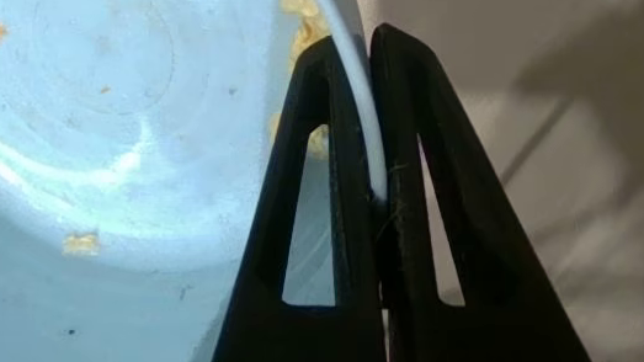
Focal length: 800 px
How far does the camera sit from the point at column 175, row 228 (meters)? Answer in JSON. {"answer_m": 0.188}
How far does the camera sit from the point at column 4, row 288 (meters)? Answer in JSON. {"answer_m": 0.182}
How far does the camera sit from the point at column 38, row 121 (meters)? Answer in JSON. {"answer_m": 0.182}
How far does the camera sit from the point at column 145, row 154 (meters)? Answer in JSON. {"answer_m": 0.183}
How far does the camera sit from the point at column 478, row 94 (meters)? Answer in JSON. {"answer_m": 0.558}
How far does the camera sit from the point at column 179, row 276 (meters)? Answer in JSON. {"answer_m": 0.190}
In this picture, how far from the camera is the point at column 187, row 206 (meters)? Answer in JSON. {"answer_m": 0.186}
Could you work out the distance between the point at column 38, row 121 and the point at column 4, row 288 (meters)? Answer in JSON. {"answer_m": 0.039}
